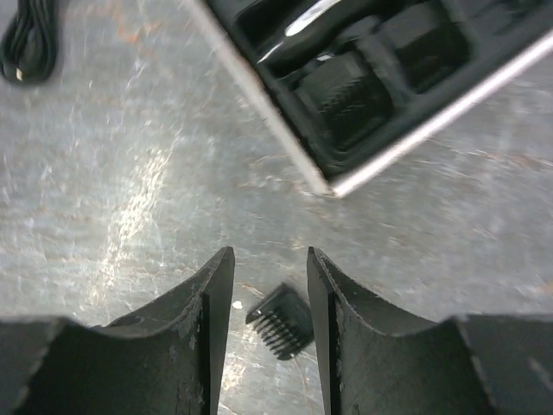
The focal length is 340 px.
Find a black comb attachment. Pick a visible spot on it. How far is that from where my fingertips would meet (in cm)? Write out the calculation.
Where the fingertips would meet: pixel (270, 255), depth ≈ 14.9 cm
Black comb attachment: pixel (281, 319), depth ≈ 25.4 cm
Ahead = object depth - fingertip depth = 25.4 - 14.9 = 10.5 cm
Right of the fingertips ≈ 0.7 cm
Down from the fingertips ≈ 6.3 cm
Distance = √(ahead² + right² + down²) = √(10.5² + 0.7² + 6.3²) = 12.3 cm
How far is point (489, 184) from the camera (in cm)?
26.8
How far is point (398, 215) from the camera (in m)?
0.266
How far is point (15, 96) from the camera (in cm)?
24.5
